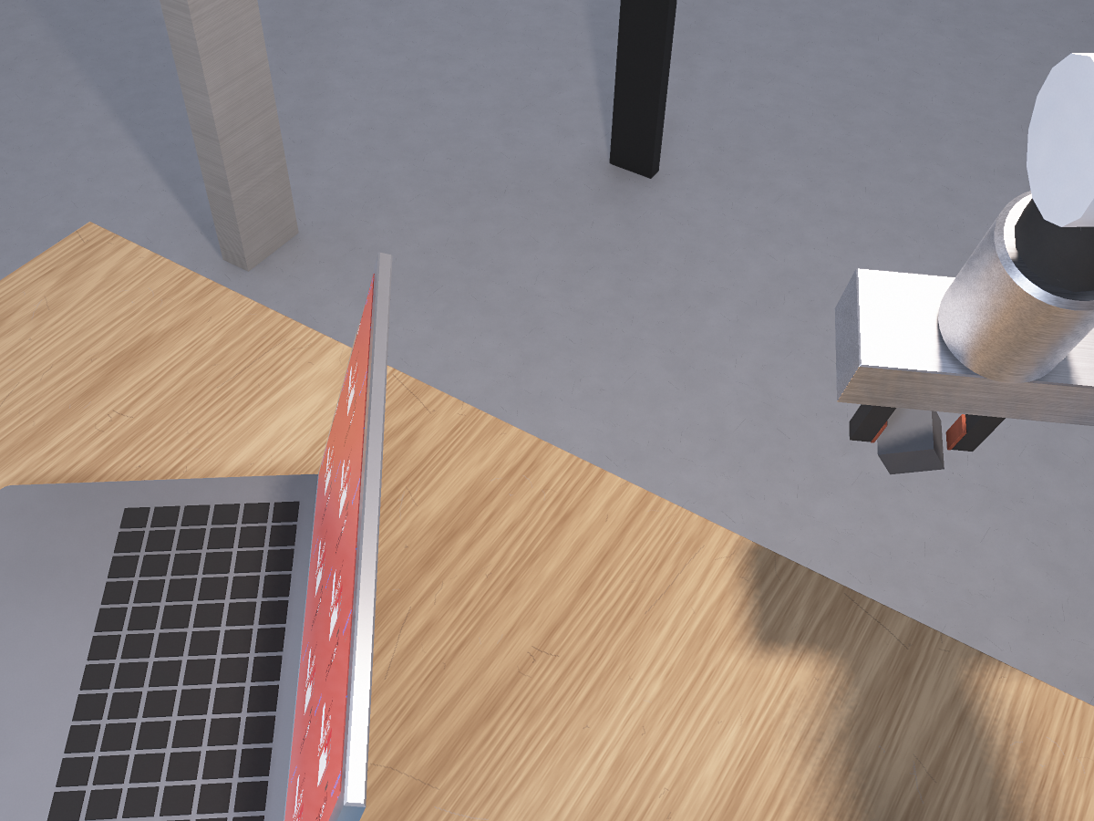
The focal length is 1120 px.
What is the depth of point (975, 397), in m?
0.560
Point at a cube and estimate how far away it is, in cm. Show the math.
Position in the image: (912, 441)
Opposite edges: (877, 442), (942, 438)
Size in the image = sqrt((942 - 877)^2 + (442 - 438)^2) = 65 px
True size: about 3.7 cm
Distance = focal length * true size / size in the image = 1120 * 3.7 / 65 = 63.8 cm
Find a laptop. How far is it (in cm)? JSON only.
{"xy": [199, 631], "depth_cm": 65.7}
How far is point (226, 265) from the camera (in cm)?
232.8
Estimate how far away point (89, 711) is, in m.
0.620
